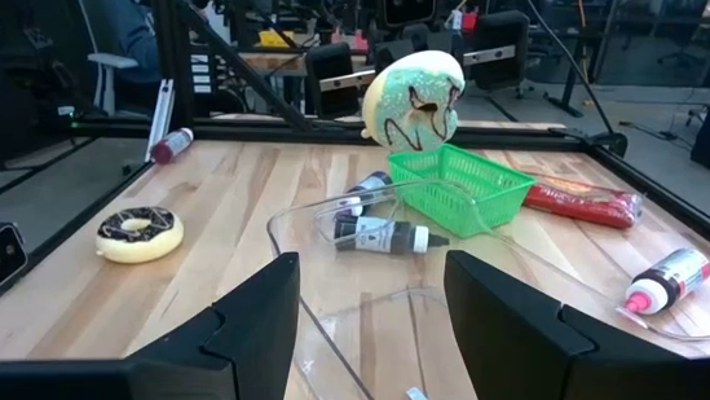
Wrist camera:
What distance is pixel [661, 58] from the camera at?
About 448.6 cm.
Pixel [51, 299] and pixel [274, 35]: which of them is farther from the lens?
Pixel [274, 35].
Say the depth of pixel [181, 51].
About 69.1 cm.
